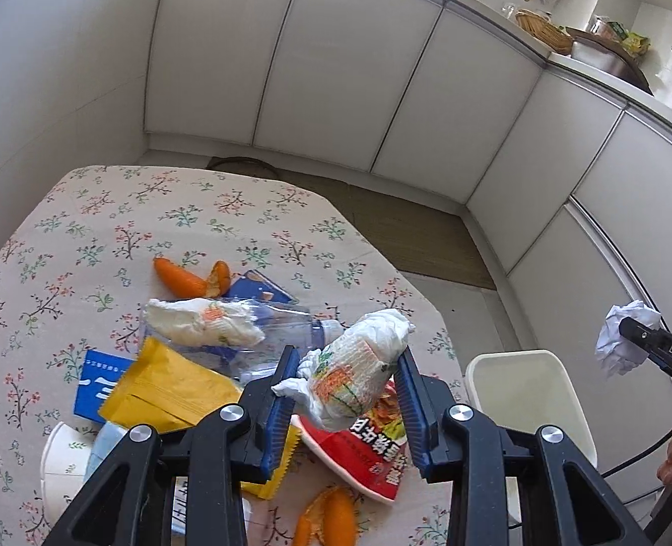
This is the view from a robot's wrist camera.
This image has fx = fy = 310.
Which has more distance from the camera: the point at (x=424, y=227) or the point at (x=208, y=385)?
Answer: point at (x=424, y=227)
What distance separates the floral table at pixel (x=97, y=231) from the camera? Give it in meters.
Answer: 0.289
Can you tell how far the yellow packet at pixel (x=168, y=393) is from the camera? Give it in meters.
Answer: 0.171
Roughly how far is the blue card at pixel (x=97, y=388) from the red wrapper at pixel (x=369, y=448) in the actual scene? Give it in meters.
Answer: 0.204
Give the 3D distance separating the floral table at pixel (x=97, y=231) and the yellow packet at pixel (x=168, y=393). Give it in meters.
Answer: 0.247
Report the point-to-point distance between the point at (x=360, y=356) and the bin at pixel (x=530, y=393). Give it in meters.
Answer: 0.473
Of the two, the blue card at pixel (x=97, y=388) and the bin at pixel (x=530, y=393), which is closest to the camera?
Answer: blue card
